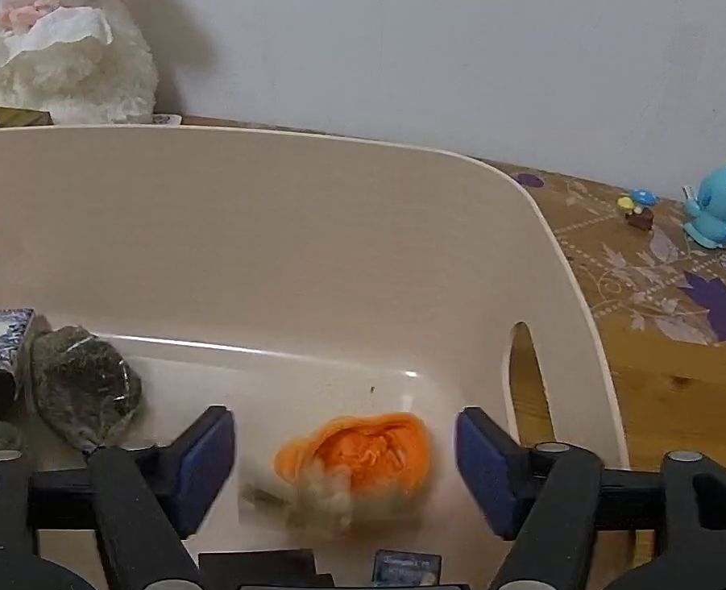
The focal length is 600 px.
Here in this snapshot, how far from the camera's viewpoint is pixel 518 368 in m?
0.226

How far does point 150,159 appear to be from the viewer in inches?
9.59

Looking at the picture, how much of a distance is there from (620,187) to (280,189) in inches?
14.17

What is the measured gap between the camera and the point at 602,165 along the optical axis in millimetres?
492

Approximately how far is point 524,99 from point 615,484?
17.21 inches

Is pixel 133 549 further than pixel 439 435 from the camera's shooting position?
No

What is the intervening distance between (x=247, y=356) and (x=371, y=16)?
0.305 m

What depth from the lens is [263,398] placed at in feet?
0.922

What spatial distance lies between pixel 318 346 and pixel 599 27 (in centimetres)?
33.9

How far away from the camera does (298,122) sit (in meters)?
0.523

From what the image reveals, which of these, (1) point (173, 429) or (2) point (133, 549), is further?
(1) point (173, 429)

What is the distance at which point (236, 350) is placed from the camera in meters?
0.300

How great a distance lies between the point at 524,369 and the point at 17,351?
0.225m

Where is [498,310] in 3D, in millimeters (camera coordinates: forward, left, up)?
(233, -53, -6)

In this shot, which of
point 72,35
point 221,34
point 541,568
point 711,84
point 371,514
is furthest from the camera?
point 221,34

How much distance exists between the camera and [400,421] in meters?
0.241

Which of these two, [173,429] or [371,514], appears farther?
[173,429]

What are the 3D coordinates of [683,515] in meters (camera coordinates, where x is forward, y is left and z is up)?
(0.071, -0.044, -0.031)

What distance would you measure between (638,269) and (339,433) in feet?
0.899

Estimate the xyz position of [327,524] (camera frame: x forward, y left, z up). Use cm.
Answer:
(21.8, 1.3, -8.7)

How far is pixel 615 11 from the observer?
408 millimetres

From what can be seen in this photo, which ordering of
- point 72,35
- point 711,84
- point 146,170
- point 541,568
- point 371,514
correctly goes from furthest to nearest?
point 711,84 → point 72,35 → point 146,170 → point 371,514 → point 541,568

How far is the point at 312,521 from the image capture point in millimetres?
221
